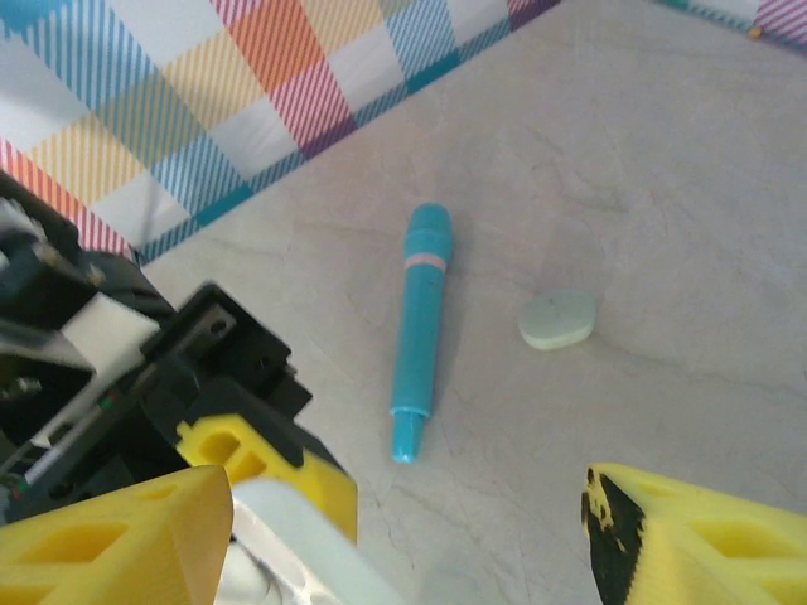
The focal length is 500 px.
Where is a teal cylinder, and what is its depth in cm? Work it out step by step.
Location: (423, 328)
Edge pixels: (399, 332), (438, 335)
Span in the image = sqrt((438 - 399)**2 + (335 - 332)**2) = 39 px
Real span ~ 3.3 cm
Distance from the camera = focal length * real span / span in the image = 500 * 3.3 / 39 = 42.3 cm
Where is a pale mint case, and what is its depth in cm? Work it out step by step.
Location: (559, 319)
Edge pixels: (518, 327), (595, 312)
Span in the image = sqrt((595 - 518)**2 + (327 - 312)**2) = 78 px
Real span ~ 5.8 cm
Distance from the camera = focal length * real span / span in the image = 500 * 5.8 / 78 = 37.2 cm
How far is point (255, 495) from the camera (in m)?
0.11
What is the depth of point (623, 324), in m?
0.39
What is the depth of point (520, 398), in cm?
38.3
